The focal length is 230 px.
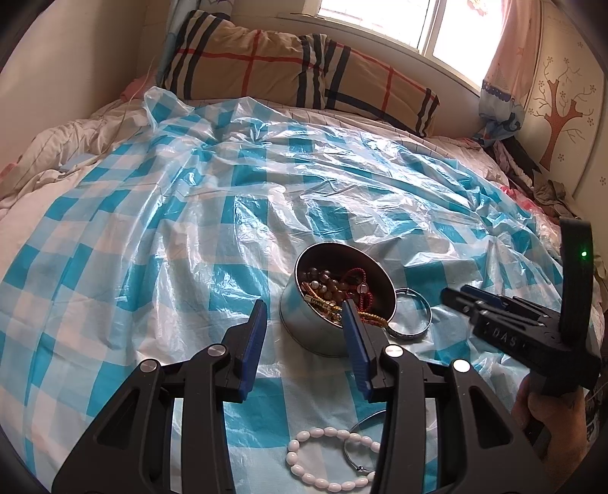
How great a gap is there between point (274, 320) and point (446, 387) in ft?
0.512

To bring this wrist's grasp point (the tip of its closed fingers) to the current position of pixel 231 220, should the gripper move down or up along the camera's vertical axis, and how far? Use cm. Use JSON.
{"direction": "up", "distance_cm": 6.5}

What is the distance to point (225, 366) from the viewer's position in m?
0.074

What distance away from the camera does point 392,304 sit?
19.4cm

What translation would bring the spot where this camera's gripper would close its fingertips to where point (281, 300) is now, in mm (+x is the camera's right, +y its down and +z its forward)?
(-19, 14, 82)

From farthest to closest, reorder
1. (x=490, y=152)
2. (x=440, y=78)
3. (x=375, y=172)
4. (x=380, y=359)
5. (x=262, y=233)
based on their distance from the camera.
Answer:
1. (x=490, y=152)
2. (x=440, y=78)
3. (x=375, y=172)
4. (x=262, y=233)
5. (x=380, y=359)

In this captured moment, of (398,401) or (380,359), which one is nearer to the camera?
(398,401)

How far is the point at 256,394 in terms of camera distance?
0.470 feet

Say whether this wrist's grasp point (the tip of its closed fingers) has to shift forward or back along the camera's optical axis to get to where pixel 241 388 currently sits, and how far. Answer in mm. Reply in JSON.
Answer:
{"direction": "back", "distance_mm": 63}

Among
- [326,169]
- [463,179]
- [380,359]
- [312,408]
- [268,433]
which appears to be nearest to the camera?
[380,359]

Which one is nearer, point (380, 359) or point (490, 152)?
point (380, 359)

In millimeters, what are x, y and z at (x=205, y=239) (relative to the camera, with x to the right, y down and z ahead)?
(-102, -8, 234)

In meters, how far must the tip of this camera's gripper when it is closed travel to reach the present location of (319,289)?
0.085

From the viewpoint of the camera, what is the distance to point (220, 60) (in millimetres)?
590

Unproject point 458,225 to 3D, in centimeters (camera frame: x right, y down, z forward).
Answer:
(29.8, -4.2, 37.4)

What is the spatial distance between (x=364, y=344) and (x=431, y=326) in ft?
0.623

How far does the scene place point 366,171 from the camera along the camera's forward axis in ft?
1.538

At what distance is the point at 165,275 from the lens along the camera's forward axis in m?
0.189

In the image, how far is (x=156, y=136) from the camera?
1.280 feet

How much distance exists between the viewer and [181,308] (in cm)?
17.3

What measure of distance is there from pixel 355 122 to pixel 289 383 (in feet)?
2.632

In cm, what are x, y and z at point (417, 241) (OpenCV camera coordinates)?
(15.7, -0.8, 29.4)

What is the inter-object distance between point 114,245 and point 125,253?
0.063ft

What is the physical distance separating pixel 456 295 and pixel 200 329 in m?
0.223

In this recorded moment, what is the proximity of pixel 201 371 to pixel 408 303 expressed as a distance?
0.237 meters

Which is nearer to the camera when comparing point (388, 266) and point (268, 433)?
point (268, 433)

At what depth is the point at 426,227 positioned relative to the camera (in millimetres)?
321
